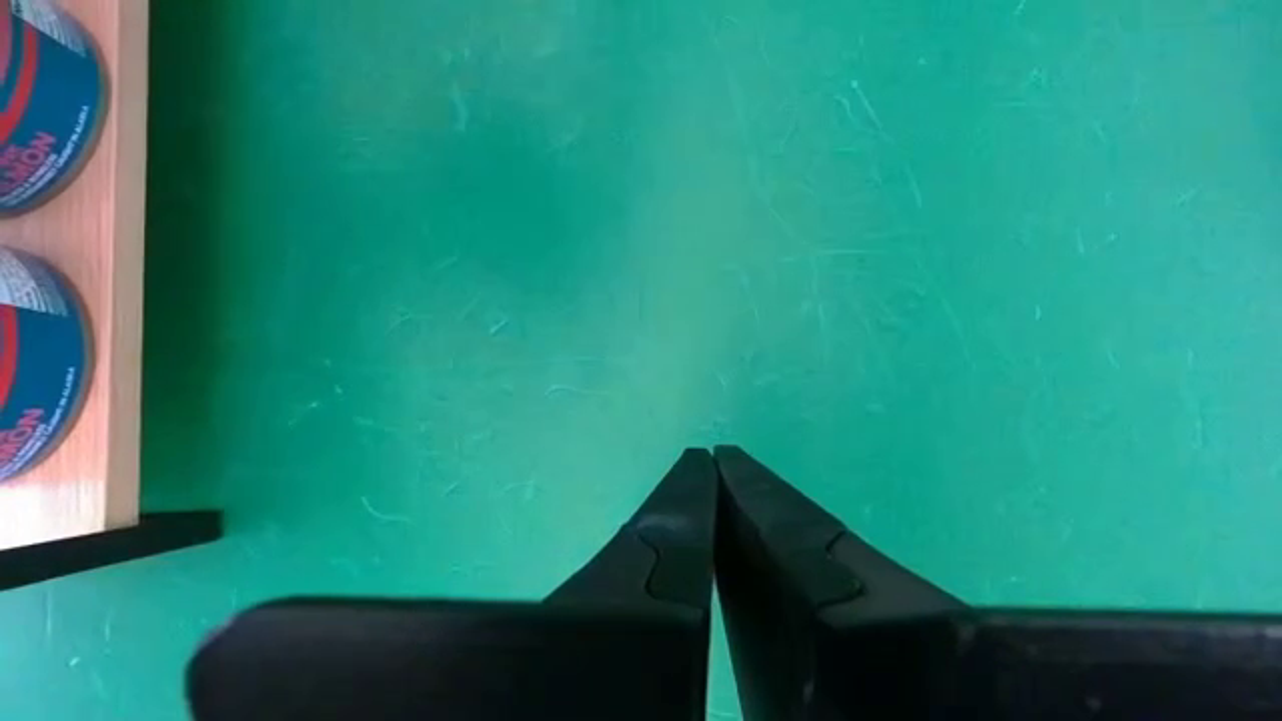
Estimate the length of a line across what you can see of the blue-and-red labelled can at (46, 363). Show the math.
Physical size ≈ 6.1 cm
Edge pixels: (46, 263), (46, 455)
Apparent size = 455 − 263 = 192 px
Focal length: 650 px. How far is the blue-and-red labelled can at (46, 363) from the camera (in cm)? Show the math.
Distance = focal length × physical size ÷ apparent size = 650 × 6.1 ÷ 192 = 20.7 cm
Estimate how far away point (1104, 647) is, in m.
0.035
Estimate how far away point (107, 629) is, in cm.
24.2
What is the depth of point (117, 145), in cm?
21.5
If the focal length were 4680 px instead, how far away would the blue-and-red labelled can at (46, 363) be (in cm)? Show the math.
Distance = focal length × physical size ÷ apparent size = 4680 × 6.1 ÷ 192 = 148.7 cm
